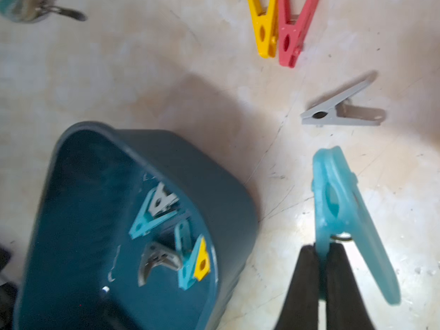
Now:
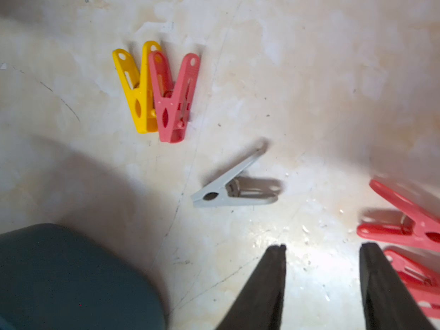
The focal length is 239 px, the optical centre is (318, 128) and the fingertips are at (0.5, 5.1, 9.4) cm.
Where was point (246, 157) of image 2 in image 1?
[352, 86]
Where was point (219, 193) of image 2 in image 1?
[328, 113]
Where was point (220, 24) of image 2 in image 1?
out of view
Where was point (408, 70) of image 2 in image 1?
out of view
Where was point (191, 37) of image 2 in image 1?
out of view
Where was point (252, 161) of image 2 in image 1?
[360, 89]
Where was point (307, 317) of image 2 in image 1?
[393, 238]
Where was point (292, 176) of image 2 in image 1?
[395, 107]
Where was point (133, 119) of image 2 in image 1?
[256, 42]
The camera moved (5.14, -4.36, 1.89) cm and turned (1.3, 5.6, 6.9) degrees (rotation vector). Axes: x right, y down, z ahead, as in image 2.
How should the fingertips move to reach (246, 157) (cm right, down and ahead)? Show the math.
Match in image 1: (352, 86)
Lens distortion: small
Corrected for the turn = (352, 86) rotated by (-1.3, -5.6, -6.9) degrees = (324, 90)
Parallax in x = 324 - 246 = 78 px
Pixels from centre = 324 - 318 = 6 px
Depth = (focal length * move right - pixels from centre * move ahead) / parallax = (239 * 5.14 - 6 * 1.89) / 78 = (1228.46 - 11.34) / 78 = 1217.12 / 78 = 15.6 cm
Right of the camera = (x - centre x) * depth / focal length = (246 - 318) * 15.6 / 239 = -4.7 cm
Down from the camera = (y - centre y) * depth / focal length = (157 - 128) * 15.6 / 239 = 1.9 cm
From the fingertips = (right, down, depth) - fingertips = (-4.7, 1.9, 15.6) - (0.5, 5.1, 9.4) = (-5.2, -3.2, 6.2) cm
Would the fingertips close on that exact spot? no
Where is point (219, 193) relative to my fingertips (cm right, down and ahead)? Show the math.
Match in image 1: (328, 113)
Lens distortion: small
Corrected for the turn = (328, 113) rotated by (-1.3, -5.6, -6.9) degrees = (303, 119)
Parallax in x = 303 - 219 = 84 px
Pixels from centre = 303 - 318 = -15 px
Depth = (focal length * move right - pixels from centre * move ahead) / parallax = (239 * 5.14 - (-15) * 1.89) / 84 = (1228.46 - (-28.35)) / 84 = 1256.81 / 84 = 15.0 cm
Right of the camera ≈ -6.3 cm
Down from the camera ≈ 3.8 cm
From the fingertips = (right, down, depth) - fingertips = (-6.3, 3.8, 15.0) - (0.5, 5.1, 9.4) = (-6.8, -1.3, 5.6) cm
Would the fingertips close on that exact spot? no
